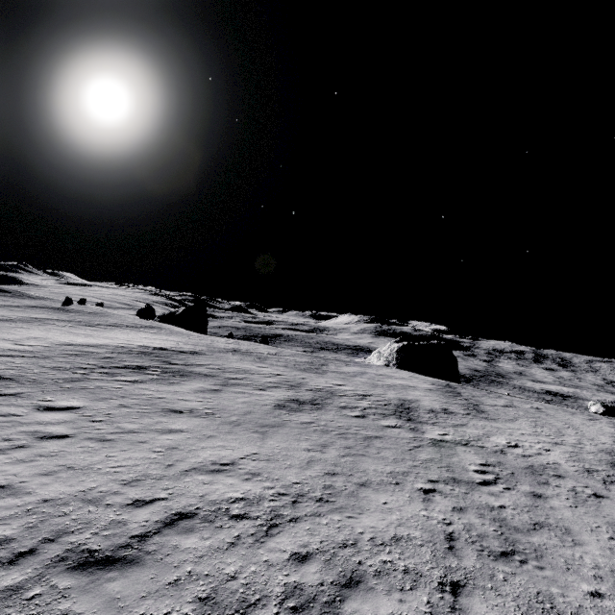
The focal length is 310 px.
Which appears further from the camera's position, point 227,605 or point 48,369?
point 48,369

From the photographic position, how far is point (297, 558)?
661 centimetres

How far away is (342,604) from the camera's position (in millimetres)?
5668

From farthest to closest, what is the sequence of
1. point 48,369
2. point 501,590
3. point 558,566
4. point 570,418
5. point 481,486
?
point 570,418 > point 48,369 > point 481,486 > point 558,566 > point 501,590

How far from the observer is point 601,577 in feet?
24.7

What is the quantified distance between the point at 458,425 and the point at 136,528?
19.2 m

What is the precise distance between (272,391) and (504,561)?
1569cm

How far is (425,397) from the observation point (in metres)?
27.2

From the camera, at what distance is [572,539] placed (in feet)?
29.3

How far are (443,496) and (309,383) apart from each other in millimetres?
16094

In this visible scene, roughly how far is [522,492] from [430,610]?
27.0 ft

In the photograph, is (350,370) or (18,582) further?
(350,370)

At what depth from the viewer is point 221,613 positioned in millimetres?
5156

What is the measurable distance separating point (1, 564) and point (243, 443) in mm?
7412

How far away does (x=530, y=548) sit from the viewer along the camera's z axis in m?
8.24

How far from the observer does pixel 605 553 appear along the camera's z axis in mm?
8531

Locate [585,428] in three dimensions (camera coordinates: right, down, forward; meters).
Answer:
(21.53, 9.33, 23.80)

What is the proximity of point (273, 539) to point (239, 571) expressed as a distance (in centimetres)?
117

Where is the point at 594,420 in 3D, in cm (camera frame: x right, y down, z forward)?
(2575, 1014, 2761)

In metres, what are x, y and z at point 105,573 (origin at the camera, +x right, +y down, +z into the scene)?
(-3.66, 4.81, 5.57)

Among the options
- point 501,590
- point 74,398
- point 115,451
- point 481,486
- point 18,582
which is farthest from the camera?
point 74,398

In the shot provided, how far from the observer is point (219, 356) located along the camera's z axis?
32.6 meters

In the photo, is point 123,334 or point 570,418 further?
point 123,334
